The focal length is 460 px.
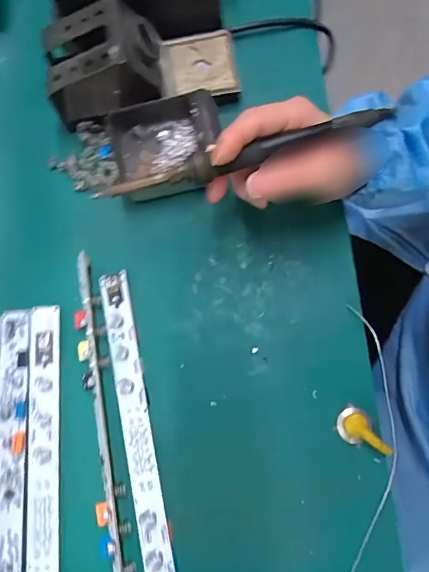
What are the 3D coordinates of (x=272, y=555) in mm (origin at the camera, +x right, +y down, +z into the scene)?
(41, 188, 327)

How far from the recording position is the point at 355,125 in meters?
0.308

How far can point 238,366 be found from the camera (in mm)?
360

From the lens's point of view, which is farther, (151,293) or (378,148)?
(151,293)

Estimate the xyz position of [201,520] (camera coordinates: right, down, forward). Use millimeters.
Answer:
(-9, 167, 332)

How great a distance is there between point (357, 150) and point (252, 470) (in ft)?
0.800

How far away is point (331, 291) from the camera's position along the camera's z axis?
36.8 cm

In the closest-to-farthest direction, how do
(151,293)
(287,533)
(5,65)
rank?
1. (287,533)
2. (151,293)
3. (5,65)

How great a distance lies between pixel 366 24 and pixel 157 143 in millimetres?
1306

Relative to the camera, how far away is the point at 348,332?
1.180 feet

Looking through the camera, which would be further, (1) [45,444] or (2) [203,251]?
(2) [203,251]

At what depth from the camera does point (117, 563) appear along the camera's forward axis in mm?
320

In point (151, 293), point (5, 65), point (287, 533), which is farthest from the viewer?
point (5, 65)

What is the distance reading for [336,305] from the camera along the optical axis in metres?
0.365

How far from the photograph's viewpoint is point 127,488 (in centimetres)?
33.4

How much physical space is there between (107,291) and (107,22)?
21.3 centimetres

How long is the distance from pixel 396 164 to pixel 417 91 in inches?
3.68

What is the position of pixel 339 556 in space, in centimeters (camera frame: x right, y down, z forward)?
(8.7, 18.8, 32.6)

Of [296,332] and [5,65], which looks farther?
[5,65]

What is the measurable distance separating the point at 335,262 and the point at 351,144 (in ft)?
0.324

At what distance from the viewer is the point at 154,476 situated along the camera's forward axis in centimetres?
33.3

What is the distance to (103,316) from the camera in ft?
1.182

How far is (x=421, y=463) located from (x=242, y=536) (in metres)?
0.257
